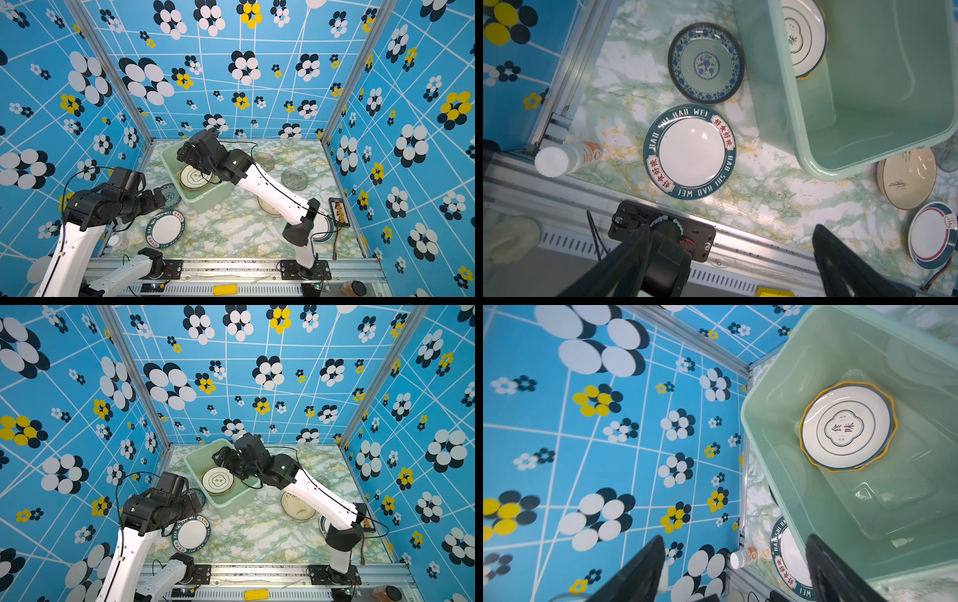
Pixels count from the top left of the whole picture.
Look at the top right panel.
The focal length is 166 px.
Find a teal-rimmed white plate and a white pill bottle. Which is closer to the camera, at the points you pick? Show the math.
Teal-rimmed white plate: pixel (689, 151), depth ≈ 35.2 cm
White pill bottle: pixel (565, 159), depth ≈ 23.9 cm
Compare the depths: 23.9 < 35.2
Closer to the camera: white pill bottle
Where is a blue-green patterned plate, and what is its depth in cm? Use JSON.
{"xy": [705, 63], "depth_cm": 34.7}
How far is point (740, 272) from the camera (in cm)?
38.4
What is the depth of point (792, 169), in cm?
40.0
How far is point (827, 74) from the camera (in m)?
0.400
